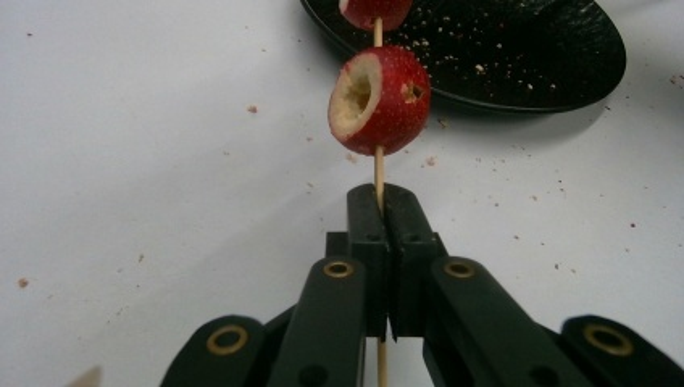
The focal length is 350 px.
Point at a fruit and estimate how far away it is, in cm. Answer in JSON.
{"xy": [378, 108], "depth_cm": 7.9}
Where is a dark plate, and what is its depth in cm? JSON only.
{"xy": [531, 58], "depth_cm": 21.2}
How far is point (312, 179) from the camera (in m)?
0.15
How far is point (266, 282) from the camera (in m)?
0.12
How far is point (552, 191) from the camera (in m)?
0.17
